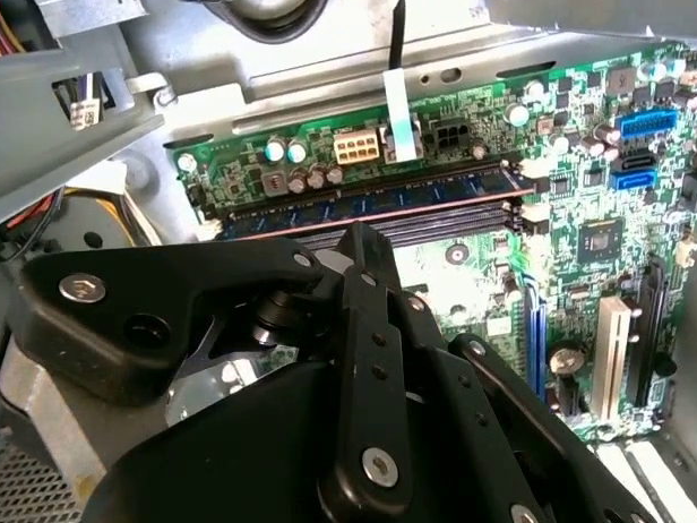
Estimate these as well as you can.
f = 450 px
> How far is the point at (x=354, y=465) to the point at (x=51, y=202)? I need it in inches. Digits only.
6.7
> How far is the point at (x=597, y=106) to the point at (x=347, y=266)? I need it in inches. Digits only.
5.7
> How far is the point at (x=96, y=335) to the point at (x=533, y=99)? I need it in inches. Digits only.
7.5
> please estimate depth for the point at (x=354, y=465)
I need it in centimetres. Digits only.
6.0
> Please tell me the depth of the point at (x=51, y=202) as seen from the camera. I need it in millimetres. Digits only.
173
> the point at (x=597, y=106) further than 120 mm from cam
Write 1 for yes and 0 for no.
1
